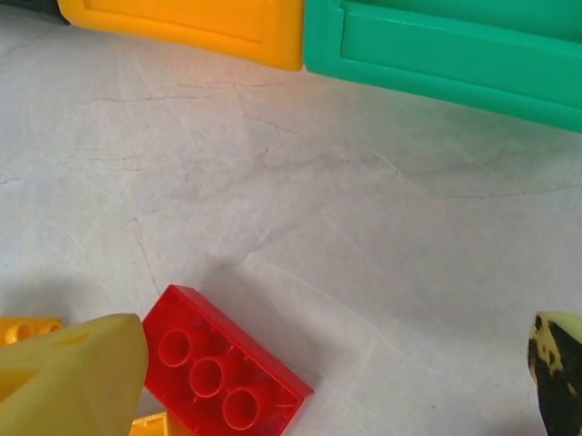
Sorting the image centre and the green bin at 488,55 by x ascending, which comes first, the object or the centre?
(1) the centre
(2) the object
1
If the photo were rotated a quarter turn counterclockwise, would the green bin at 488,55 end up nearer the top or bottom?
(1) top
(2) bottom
1
